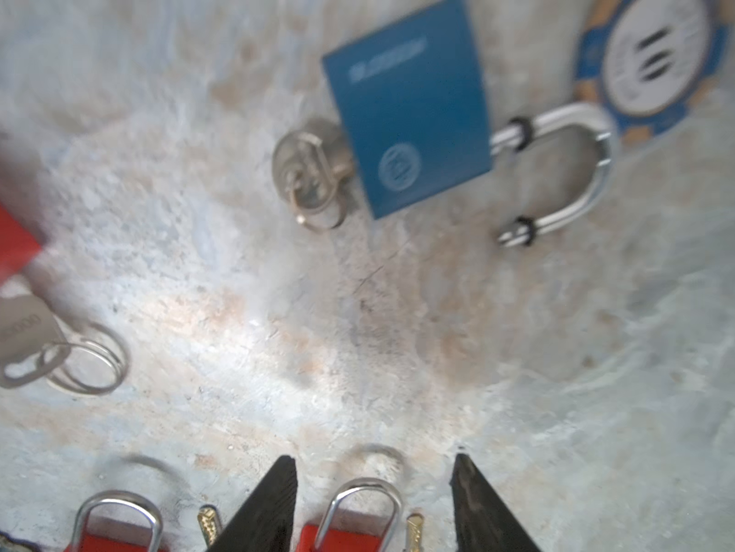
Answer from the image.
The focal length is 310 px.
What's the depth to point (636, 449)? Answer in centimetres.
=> 13.3 centimetres
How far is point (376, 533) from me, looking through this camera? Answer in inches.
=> 5.4 inches
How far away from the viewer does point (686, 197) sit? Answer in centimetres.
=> 10.2 centimetres
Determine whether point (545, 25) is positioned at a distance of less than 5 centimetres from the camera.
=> no
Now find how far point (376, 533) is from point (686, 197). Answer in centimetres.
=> 17.0 centimetres
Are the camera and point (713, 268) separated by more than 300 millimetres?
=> no
